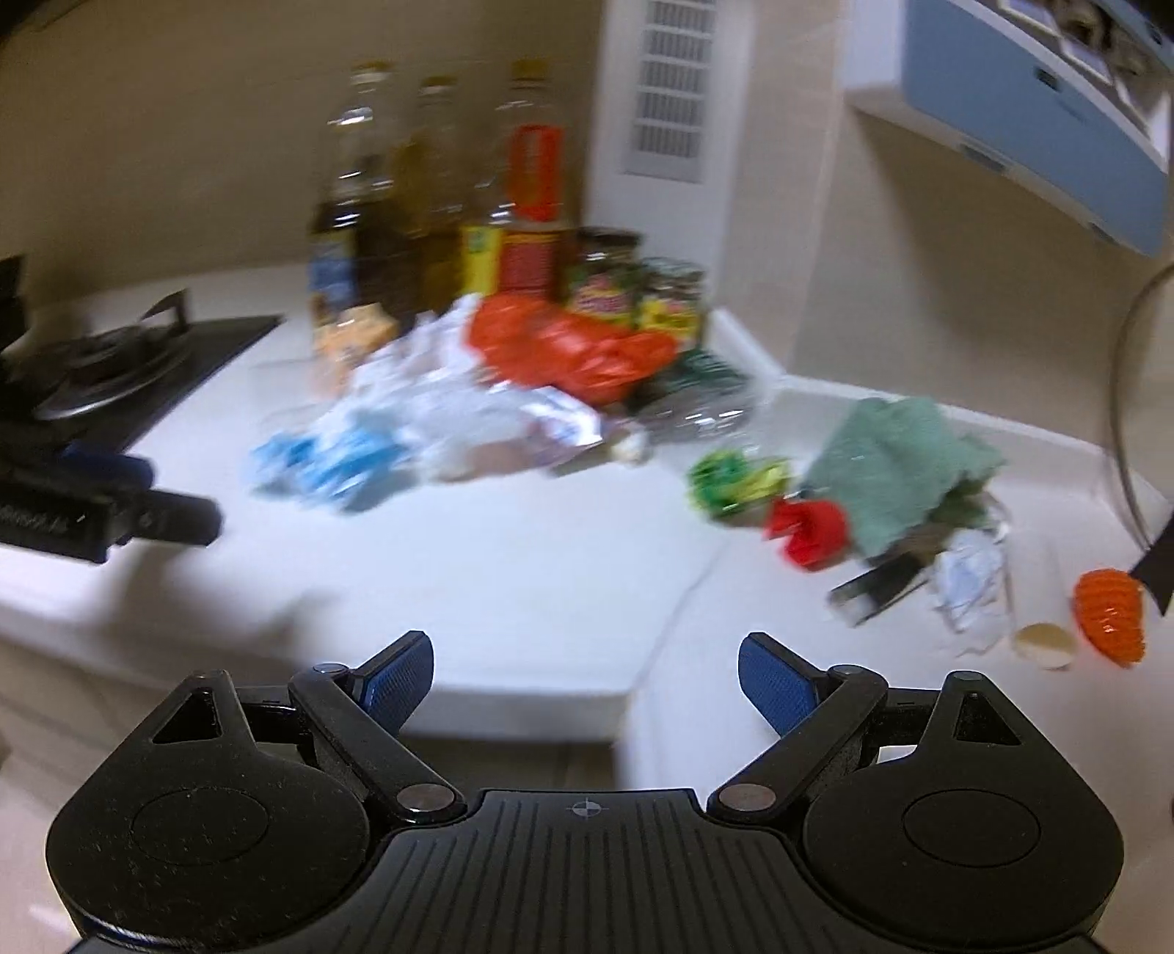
Prompt: The orange plastic bag at <527, 339> — how wide is it in reality in meters?
Response: 0.050

